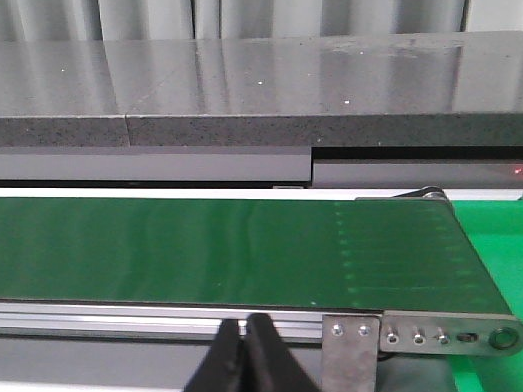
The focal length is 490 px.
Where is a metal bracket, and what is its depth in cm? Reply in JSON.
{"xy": [353, 356], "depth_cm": 30.5}
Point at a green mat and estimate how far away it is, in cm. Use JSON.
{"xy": [513, 290], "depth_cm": 41.6}
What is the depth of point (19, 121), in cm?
60.6
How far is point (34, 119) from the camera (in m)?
0.60
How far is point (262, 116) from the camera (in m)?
0.58
